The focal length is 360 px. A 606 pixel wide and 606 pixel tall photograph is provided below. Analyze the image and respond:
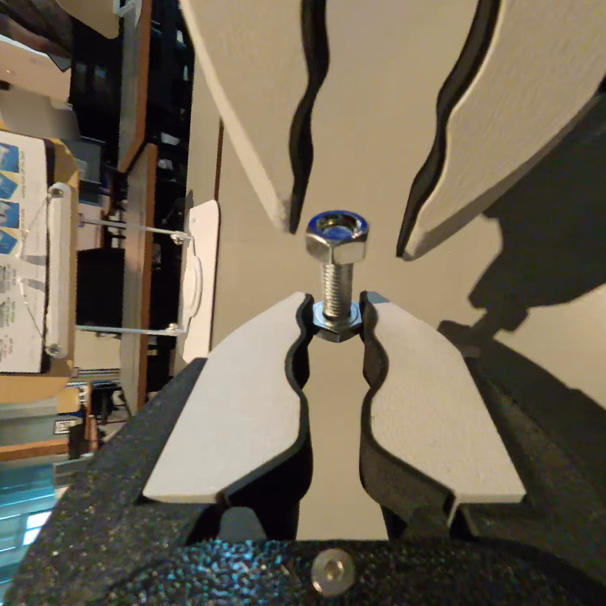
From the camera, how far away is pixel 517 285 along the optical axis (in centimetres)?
13.3

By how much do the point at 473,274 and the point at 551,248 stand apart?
1.27 inches

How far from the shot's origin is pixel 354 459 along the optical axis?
209 millimetres

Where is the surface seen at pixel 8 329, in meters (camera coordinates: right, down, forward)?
(-0.357, 0.036, 0.477)

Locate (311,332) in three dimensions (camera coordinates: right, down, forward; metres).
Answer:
(0.003, 0.011, 0.122)

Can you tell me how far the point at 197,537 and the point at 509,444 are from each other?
0.200 ft

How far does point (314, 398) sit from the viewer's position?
0.25 metres

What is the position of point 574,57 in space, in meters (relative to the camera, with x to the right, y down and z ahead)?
(0.046, -0.041, 0.059)

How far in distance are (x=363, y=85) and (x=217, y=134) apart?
0.996ft

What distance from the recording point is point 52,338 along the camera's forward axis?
476 mm

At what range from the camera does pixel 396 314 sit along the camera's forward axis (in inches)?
4.44

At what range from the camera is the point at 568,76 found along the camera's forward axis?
2.41 inches

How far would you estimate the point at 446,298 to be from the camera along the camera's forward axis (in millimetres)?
161

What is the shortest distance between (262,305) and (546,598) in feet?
1.00

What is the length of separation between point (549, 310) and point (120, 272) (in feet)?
8.96

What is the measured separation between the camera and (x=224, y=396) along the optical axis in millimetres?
84

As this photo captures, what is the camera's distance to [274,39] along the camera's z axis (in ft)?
0.23
